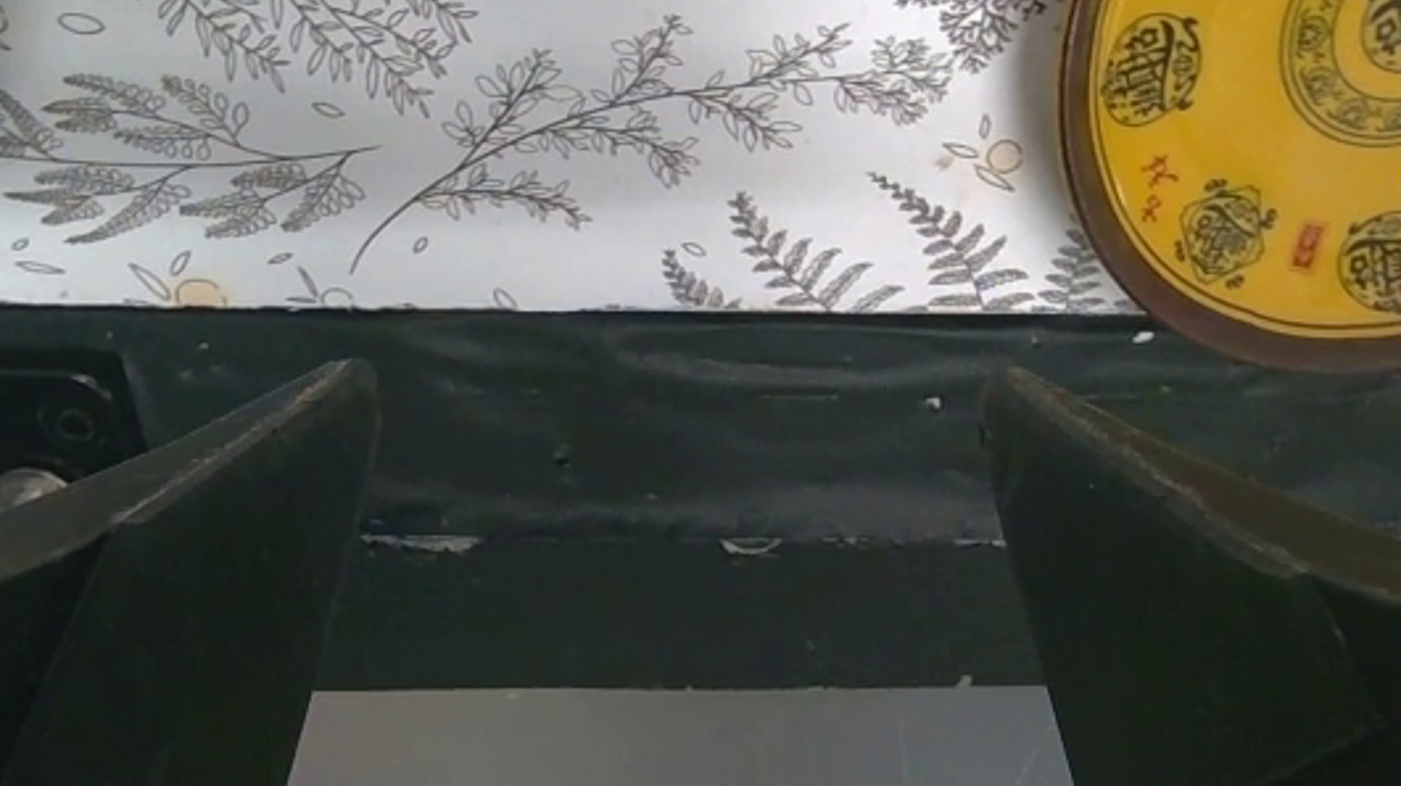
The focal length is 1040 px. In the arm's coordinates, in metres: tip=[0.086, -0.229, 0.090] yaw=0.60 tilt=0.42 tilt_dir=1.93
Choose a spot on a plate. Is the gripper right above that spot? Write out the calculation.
Plate: at (1307, 27)
Spot straight below the gripper: (643, 192)
Error right in the image: about 0.131 m
Error up in the image: about 0.035 m
Image right, in the arm's axes = (cos(yaw), sin(yaw)) = (cos(0.60), sin(0.60)) = (0.825, 0.565)
Image up, in the arm's axes = (-sin(yaw), cos(yaw)) = (-0.565, 0.825)
Move = error right * image right + error up * image up = 0.131 * (0.825, 0.565) + 0.035 * (-0.565, 0.825) = (0.088, 0.103) m
Target = tip + move = (0.086, -0.229) + (0.088, 0.103) = (0.174, -0.126) m
Length of the move = sqrt(0.088^2 + 0.103^2) = 0.135 m
Lined up (within 0.02 m)? 0.135 >= 0.02, so no
